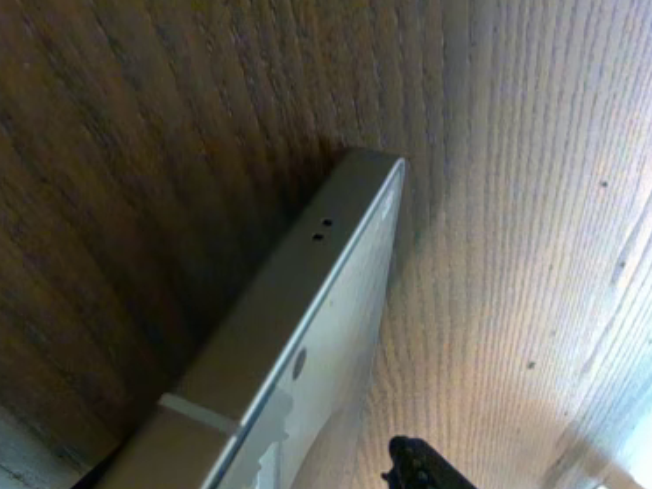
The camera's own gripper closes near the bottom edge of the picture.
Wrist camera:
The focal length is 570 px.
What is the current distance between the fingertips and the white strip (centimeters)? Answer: I'd put it at 3.2 cm.
